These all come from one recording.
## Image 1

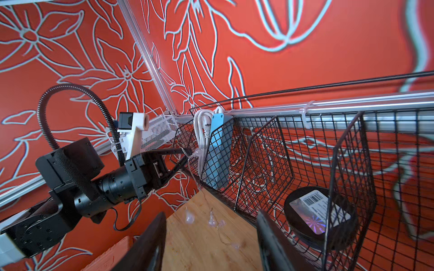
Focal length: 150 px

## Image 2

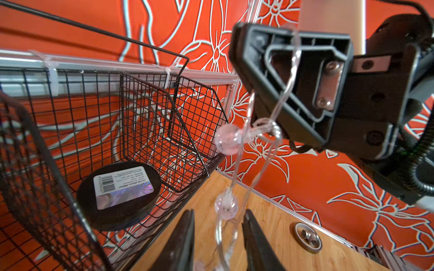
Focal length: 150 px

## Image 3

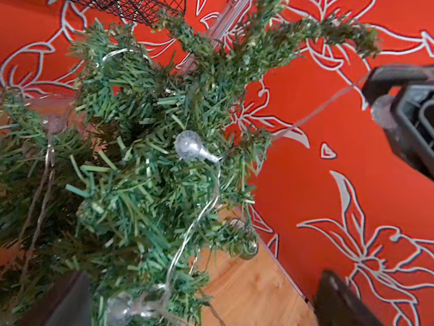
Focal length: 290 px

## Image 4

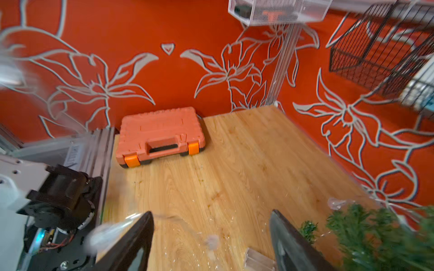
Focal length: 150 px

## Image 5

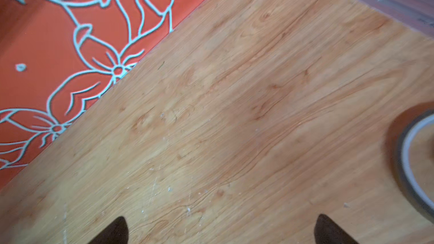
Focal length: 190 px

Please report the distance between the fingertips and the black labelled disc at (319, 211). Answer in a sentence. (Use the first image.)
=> The Euclidean distance from the gripper fingertips to the black labelled disc at (319, 211) is 0.19 m.
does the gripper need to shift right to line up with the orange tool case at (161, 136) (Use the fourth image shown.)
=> no
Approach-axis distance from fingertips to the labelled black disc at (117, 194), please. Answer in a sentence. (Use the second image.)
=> Depth-wise, along the approach, the labelled black disc at (117, 194) lies in front of the fingers by 0.06 m.
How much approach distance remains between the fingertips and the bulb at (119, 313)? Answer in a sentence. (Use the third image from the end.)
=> The forward offset of the bulb at (119, 313) from the gripper's fingertips along the approach axis is 0.04 m.
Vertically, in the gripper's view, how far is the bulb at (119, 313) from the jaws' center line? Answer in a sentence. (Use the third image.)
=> In the eye-in-hand camera, the up/down gap between the gripper's aim and the bulb at (119, 313) is 0.07 m down.
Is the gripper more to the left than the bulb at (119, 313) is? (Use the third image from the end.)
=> no
